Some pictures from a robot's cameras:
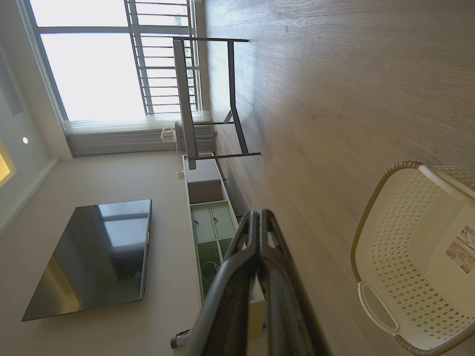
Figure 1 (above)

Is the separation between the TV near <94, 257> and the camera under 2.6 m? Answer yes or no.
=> yes
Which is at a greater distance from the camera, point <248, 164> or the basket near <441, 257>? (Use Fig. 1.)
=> point <248, 164>
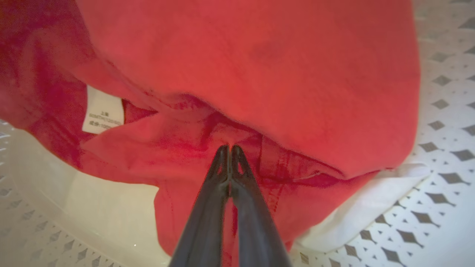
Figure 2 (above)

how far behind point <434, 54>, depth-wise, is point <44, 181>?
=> about 0.05 m
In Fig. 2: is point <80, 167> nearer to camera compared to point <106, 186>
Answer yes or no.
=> yes
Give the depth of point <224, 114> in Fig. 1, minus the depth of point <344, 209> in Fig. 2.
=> 2.48 m
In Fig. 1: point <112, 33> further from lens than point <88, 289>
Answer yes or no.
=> yes
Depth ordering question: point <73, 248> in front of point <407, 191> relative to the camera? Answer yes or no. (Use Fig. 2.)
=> no
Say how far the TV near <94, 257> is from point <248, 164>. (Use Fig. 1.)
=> about 1.39 m
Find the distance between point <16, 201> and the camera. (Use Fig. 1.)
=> about 2.67 m
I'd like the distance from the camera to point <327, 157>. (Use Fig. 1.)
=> about 0.83 m
